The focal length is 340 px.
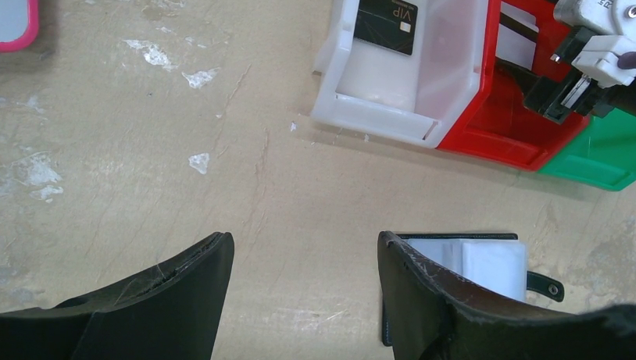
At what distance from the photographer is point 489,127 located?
1.169 feet

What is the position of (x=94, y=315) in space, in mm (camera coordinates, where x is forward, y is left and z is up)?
(58, 39, -23)

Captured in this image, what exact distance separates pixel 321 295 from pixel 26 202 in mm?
236

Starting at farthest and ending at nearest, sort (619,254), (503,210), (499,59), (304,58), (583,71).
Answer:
1. (619,254)
2. (503,210)
3. (499,59)
4. (304,58)
5. (583,71)

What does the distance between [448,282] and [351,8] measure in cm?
21.0

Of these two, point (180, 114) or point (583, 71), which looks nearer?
point (583, 71)

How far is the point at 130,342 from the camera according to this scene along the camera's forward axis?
0.067 meters

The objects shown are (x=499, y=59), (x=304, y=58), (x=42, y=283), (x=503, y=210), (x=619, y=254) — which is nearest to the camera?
(x=42, y=283)

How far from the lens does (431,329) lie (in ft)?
0.259

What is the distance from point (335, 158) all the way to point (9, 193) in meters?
0.247

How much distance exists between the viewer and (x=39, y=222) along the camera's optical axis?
0.241m

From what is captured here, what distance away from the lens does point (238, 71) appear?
11.34 inches

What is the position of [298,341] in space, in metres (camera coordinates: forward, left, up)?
(0.290, 0.017, -0.141)

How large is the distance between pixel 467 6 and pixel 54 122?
1.111 feet

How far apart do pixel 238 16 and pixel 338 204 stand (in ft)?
0.612

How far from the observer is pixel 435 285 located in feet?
0.279

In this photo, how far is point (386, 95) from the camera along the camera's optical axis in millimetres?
325

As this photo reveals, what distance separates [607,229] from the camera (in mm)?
402

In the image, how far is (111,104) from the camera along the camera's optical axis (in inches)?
10.18

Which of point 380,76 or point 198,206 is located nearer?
point 198,206

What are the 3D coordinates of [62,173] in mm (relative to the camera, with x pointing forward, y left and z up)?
(247, 189, 5)

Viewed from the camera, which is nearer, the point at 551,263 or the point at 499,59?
the point at 499,59

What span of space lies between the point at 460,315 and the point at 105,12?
31.8 centimetres
